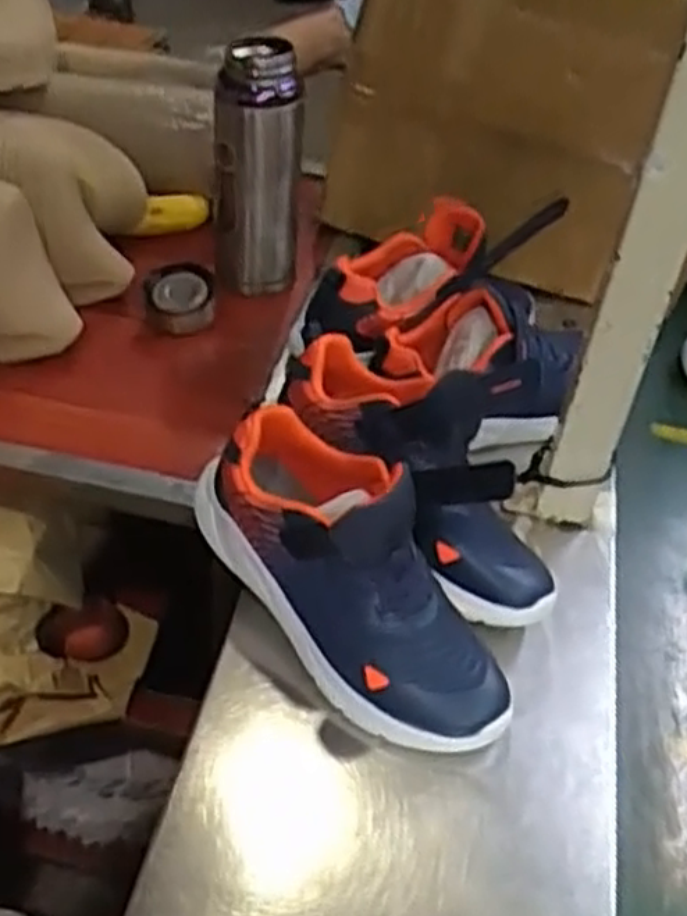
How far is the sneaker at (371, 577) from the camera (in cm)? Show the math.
Opposite edges: (241, 420), (491, 744)
Physical size parallel to the image plane ≈ 26.4 cm
Apparent size = √((491 - 241)² + (744 - 420)²) = 409 px
Focal length ≈ 990 px
Depth = focal length · physical size / apparent size = 990 · 26.4 / 409 = 63.9 cm
